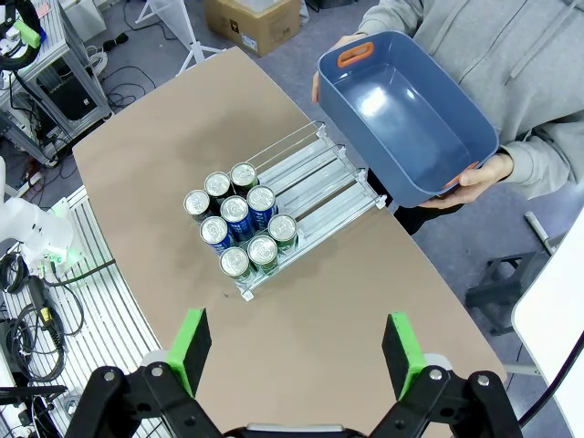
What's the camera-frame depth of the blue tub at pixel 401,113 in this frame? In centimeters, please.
54.4 cm.
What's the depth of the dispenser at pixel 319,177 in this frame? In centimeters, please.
75.6 cm.
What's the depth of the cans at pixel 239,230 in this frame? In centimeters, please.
60.7 cm.
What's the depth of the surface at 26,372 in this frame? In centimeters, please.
70.2 cm.
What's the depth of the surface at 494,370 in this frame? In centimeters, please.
61.5 cm.
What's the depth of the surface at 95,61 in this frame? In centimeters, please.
196.3 cm.
